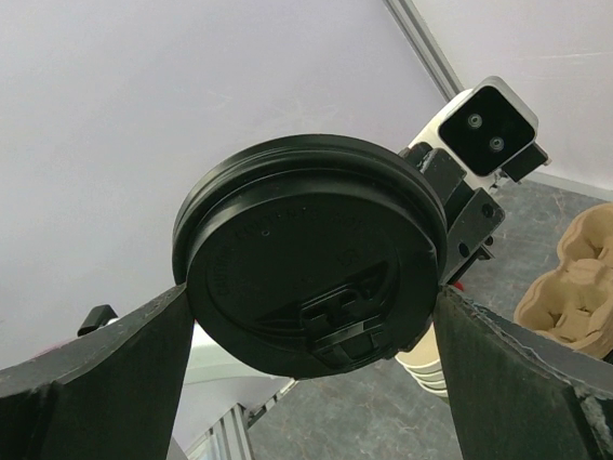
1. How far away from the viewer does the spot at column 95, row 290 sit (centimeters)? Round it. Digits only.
80
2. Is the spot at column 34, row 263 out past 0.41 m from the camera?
yes
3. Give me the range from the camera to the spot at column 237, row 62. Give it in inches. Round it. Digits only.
30
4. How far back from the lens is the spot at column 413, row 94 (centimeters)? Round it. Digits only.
87
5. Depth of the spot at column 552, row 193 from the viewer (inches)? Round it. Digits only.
31
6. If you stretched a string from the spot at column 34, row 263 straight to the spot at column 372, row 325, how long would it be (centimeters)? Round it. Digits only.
76
